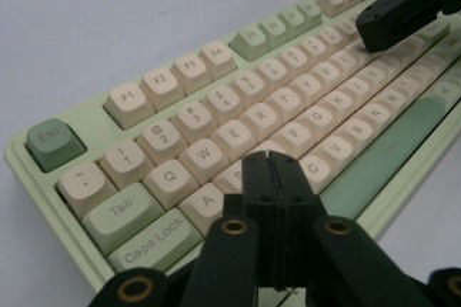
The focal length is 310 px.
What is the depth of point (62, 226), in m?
0.118
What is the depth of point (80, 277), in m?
0.132
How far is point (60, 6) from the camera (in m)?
0.251
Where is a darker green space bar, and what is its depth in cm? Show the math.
Location: (350, 192)
Edges: (373, 144), (398, 169)
Apparent size = √((398 − 373)² + (169 − 144)²) = 35 px
Actual size ≈ 1.7 cm
Distance = focal length × actual size ÷ apparent size = 310 × 1.7 ÷ 35 = 15.1 cm
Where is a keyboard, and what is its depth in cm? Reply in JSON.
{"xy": [126, 164], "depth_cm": 12.8}
